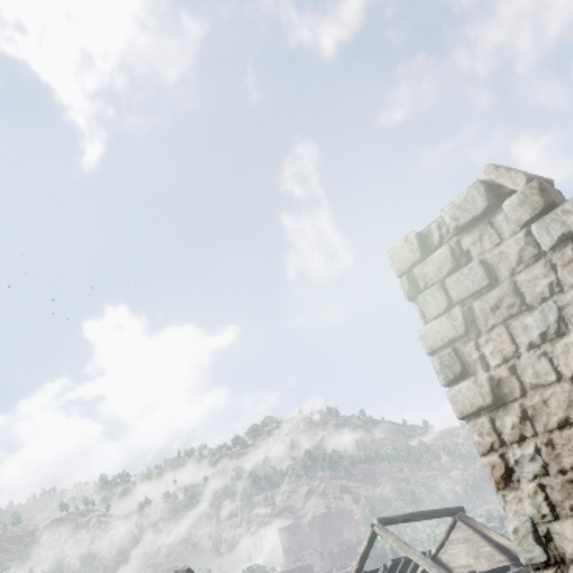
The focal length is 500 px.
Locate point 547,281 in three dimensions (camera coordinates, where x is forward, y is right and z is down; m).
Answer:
(5.35, 2.75, -0.03)

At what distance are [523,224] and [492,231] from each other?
0.38 m

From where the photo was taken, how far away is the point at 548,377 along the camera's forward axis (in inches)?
205

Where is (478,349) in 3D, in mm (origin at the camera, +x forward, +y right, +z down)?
(5825, 2241, 768)

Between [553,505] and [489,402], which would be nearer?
[553,505]

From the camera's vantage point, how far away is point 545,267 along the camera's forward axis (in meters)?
5.39

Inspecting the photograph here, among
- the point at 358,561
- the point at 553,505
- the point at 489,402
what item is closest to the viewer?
the point at 553,505

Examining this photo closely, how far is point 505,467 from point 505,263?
89.7 inches

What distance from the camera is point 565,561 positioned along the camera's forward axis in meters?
4.85

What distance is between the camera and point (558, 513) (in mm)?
4961

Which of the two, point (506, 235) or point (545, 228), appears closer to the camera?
point (545, 228)

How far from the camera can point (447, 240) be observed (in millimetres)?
6317

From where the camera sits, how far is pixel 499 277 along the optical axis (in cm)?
575

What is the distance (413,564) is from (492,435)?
23.5 meters

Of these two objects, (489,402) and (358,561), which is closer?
(489,402)

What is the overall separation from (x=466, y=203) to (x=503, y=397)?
231cm

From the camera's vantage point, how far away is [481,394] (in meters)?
5.66

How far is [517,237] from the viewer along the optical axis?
18.6ft

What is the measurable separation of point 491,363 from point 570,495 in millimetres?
1541

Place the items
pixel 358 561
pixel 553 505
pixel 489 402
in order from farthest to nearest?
pixel 358 561 → pixel 489 402 → pixel 553 505

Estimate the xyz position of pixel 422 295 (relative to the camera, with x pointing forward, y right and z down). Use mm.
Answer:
(6416, 1733, 145)

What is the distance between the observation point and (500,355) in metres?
5.62

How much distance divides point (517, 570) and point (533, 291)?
18093 mm
